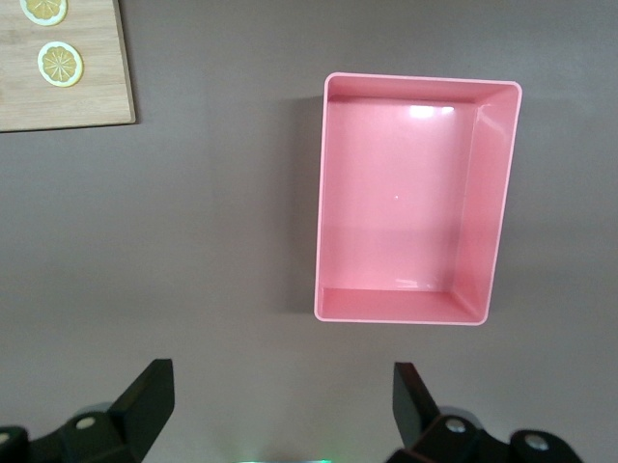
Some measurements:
Q1. What depth would a depth sensor at the camera report for the point at (98,315)?
A1. Roughly 24.1 inches.

Q2. I'm checking: the point at (378,101) further than 9.5 inches from the camera? Yes or no?
A2. Yes.

Q3. Tell me the distance between the camera and the point at (116,113).
A3. Roughly 21.0 inches.

Q4. Could you check if the point at (82,286) is closer to the camera than 40 inches? Yes or no?
A4. Yes.

